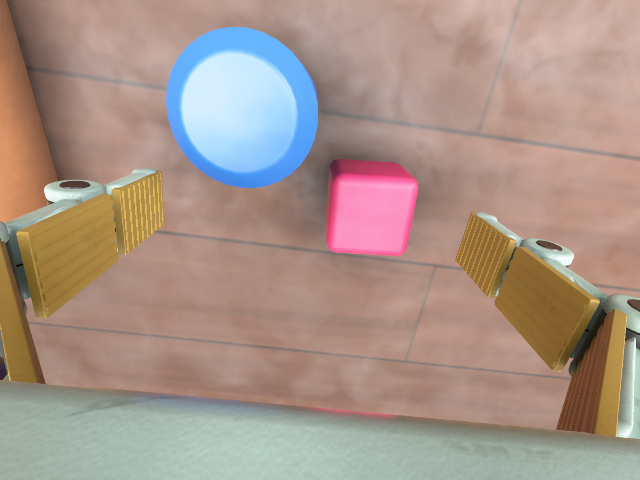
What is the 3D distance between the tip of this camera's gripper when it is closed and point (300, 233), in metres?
0.057

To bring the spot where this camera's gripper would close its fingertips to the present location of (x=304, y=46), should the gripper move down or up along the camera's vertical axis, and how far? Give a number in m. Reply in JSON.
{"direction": "up", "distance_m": 0.103}

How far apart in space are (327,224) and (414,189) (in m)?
0.056

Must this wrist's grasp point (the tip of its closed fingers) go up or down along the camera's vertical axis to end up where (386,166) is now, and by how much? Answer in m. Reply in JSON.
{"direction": "up", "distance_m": 0.033}

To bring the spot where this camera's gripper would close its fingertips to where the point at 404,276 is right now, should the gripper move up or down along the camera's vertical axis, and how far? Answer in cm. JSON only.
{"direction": "down", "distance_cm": 4.2}

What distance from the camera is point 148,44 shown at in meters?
0.203

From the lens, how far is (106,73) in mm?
209

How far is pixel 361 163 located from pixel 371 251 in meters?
0.057

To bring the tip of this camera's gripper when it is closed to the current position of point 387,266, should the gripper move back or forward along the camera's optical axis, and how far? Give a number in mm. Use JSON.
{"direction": "forward", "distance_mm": 67}

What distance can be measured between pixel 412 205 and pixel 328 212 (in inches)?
1.95

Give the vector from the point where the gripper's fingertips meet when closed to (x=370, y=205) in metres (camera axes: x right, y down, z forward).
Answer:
(0.030, -0.006, -0.006)

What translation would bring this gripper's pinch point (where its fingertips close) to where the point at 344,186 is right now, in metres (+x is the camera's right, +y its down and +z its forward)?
(0.015, -0.017, -0.011)

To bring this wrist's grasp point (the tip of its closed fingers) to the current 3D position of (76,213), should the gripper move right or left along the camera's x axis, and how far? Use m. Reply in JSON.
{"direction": "left", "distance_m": 0.087}

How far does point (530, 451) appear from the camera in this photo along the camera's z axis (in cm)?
3.1

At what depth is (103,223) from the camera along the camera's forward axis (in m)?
0.140

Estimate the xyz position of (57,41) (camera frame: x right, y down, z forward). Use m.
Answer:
(-0.156, -0.118, 0.202)

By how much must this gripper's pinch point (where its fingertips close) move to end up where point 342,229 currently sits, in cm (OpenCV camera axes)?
(1.5, 0.7, 0.0)

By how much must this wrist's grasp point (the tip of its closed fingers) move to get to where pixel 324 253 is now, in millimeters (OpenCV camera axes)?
(5, 24, 62)

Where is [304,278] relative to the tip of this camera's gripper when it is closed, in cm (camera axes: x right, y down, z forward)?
(-1.1, 4.4, 7.1)

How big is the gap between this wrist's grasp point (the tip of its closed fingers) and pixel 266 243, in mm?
72
